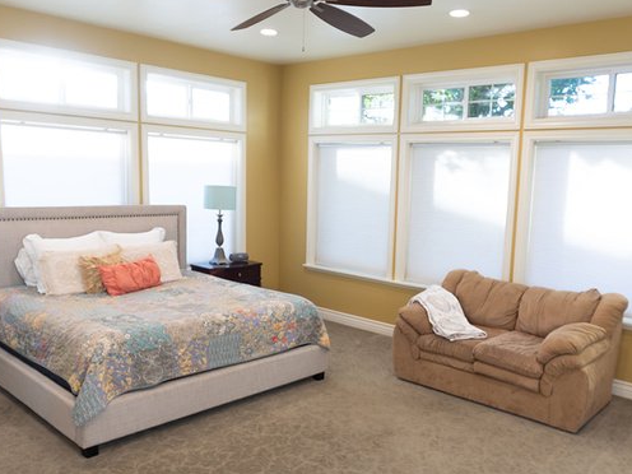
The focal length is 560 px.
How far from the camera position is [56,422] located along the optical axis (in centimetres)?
351

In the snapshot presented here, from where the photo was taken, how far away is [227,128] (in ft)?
20.8

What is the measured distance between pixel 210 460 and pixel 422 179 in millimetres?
3429

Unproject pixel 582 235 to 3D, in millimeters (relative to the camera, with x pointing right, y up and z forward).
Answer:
(2212, 11, 4524)

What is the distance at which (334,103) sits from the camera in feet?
20.9

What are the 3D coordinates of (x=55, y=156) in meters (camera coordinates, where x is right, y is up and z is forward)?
(-2.30, 0.71, 5.23)

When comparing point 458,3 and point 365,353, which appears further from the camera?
point 365,353

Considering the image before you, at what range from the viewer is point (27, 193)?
5086mm

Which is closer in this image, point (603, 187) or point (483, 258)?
point (603, 187)

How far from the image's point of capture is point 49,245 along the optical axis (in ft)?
15.9

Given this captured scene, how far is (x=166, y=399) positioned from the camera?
143 inches

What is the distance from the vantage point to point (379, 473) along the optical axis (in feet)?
10.4

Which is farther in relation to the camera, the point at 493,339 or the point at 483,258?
the point at 483,258

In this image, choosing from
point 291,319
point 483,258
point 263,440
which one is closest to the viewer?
point 263,440

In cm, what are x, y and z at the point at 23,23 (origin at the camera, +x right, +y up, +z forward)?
(-238, 174, 489)

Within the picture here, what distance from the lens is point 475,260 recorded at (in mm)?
5226

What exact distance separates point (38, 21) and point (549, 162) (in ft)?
14.6

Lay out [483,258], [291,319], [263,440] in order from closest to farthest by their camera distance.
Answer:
[263,440], [291,319], [483,258]

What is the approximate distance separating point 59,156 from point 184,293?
71.4 inches

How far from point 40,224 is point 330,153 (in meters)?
3.02

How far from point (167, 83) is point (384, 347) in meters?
3.44

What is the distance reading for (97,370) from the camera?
3.28 m

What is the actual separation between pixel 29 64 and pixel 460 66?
147 inches
